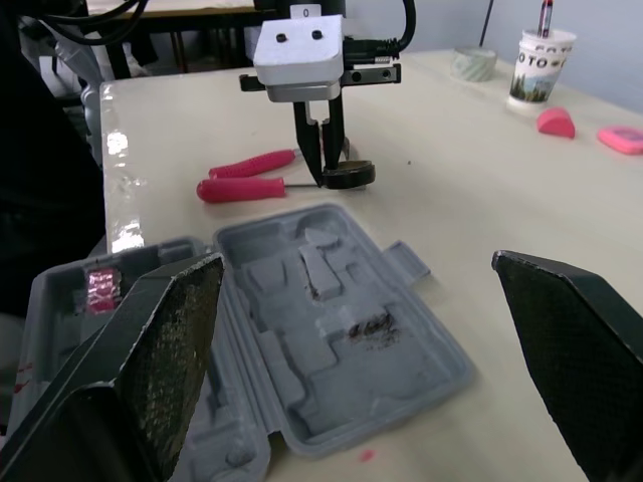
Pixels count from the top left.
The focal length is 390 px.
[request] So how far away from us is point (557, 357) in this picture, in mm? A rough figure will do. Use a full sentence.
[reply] Relative to the camera, point (557, 357) sits at a depth of 75 mm.
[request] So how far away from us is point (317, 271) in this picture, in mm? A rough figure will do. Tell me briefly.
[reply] The depth of point (317, 271) is 300 mm.
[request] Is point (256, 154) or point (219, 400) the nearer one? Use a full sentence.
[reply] For point (256, 154) versus point (219, 400), closer to the camera is point (219, 400).
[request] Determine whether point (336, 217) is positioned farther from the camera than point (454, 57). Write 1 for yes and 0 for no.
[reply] 0
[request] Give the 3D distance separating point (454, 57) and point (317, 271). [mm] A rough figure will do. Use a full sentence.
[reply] A straight line from point (454, 57) to point (317, 271) would be 580 mm long.
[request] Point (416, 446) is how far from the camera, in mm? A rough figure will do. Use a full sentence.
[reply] In this image, the depth of point (416, 446) is roughly 210 mm.
